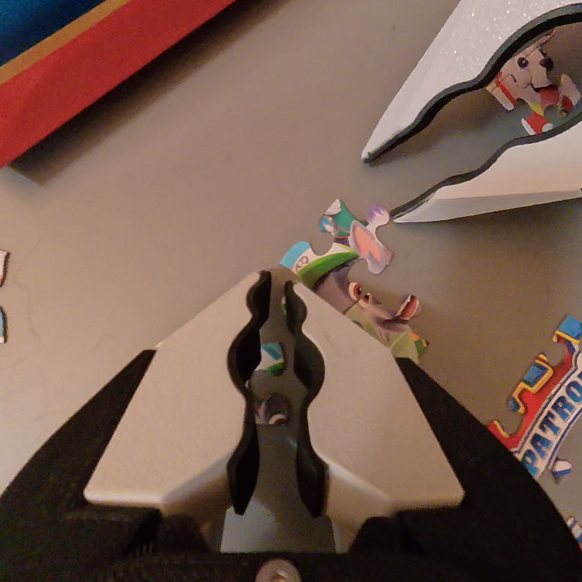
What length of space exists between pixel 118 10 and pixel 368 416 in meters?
0.142

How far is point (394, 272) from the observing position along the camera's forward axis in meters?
0.168

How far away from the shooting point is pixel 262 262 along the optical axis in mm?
157

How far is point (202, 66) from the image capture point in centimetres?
16.7

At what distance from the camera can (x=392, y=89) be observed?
18.3 centimetres

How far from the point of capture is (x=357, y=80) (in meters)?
0.180

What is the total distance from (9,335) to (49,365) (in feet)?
0.056

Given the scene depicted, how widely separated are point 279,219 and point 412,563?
13.1 centimetres

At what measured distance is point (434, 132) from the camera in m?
0.183

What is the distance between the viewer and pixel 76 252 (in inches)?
5.67

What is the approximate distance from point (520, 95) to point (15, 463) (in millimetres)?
264

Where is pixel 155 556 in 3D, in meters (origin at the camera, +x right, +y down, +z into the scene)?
(-0.019, 0.036, 0.050)

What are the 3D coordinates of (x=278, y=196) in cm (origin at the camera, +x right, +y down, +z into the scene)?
(-0.5, -3.8, 16.3)

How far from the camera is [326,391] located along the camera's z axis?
0.084 meters

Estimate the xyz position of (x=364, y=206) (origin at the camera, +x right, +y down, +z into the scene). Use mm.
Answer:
(31, -35, 170)

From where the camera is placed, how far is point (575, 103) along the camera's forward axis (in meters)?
0.201
